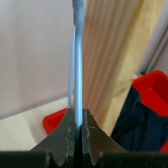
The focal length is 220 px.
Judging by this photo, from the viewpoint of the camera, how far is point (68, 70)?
0.609 m

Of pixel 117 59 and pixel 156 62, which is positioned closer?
pixel 117 59

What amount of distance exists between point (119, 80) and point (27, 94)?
499mm

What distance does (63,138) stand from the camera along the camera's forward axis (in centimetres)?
9.2

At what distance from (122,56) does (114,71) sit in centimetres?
1.2

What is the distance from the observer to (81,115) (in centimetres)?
12.6

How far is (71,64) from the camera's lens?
0.590 m

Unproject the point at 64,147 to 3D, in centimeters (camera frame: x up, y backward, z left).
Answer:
(-2.4, -8.2, 0.7)

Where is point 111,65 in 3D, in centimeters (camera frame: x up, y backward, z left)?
(1.1, -12.5, -1.6)

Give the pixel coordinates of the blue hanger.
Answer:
(77, 36)

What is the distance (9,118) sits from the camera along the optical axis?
0.624 metres

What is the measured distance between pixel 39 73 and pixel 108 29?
456 millimetres

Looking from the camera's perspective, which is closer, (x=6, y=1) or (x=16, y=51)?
(x=6, y=1)

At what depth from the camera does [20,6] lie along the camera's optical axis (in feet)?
1.308

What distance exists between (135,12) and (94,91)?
6.9cm

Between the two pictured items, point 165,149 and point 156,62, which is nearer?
point 165,149

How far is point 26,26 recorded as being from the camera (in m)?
0.435

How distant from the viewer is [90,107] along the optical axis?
16.8cm
